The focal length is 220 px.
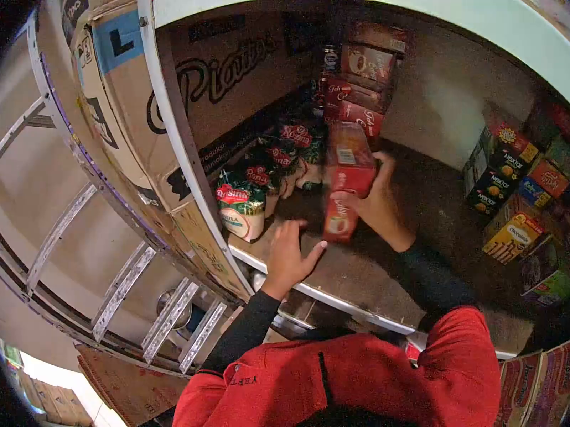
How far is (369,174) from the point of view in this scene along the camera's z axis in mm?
307

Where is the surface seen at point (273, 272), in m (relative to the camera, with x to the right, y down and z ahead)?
(-0.022, 0.107, 0.391)

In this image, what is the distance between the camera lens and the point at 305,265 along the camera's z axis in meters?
0.38

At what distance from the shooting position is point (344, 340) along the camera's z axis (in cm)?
28.6

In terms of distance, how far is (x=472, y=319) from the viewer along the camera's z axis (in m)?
0.20

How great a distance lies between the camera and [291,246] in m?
0.39

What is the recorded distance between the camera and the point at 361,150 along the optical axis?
32.0 cm

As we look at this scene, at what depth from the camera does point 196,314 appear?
1325 millimetres

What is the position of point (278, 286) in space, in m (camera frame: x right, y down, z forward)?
(-0.013, 0.129, 0.372)

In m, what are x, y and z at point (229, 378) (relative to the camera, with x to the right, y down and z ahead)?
(-0.085, 0.233, 0.239)

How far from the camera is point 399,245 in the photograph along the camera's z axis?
0.983ft

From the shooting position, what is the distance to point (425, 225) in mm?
429

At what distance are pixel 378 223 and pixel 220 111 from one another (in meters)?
0.31
